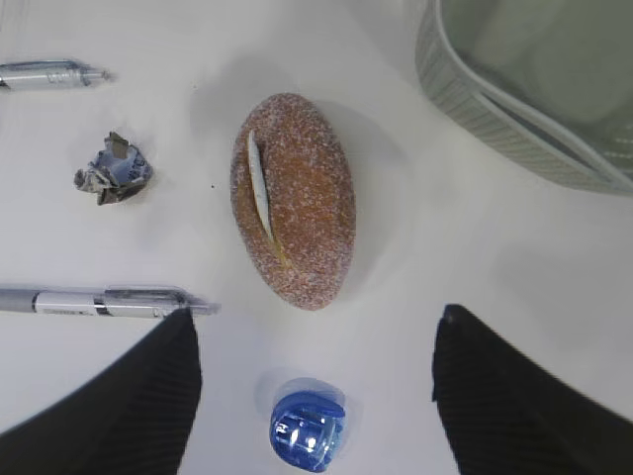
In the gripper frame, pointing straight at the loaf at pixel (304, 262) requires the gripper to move down.
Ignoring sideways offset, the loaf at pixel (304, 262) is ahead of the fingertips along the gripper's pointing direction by 11 cm.
